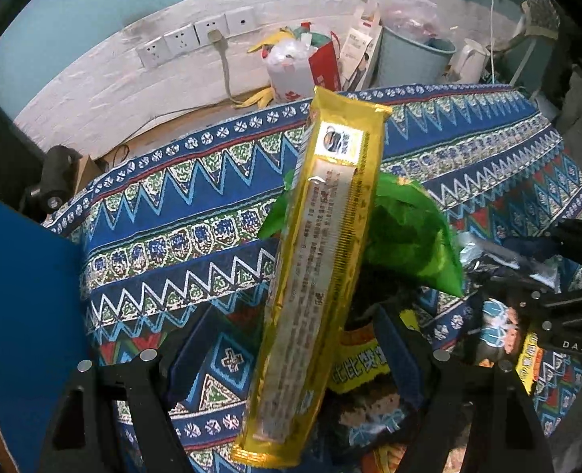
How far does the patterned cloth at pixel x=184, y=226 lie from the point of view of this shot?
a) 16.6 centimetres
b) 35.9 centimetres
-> a)
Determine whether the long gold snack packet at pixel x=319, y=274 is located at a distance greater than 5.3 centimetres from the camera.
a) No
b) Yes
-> b)
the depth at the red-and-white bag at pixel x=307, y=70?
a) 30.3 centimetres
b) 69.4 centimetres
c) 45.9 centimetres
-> c)
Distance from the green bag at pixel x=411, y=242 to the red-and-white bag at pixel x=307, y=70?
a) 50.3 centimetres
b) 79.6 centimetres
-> a)
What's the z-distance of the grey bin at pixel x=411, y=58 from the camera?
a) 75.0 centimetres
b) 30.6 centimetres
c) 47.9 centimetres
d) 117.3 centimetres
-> c)
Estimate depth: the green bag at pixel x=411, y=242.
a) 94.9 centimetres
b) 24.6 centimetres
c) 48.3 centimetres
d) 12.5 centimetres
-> d)
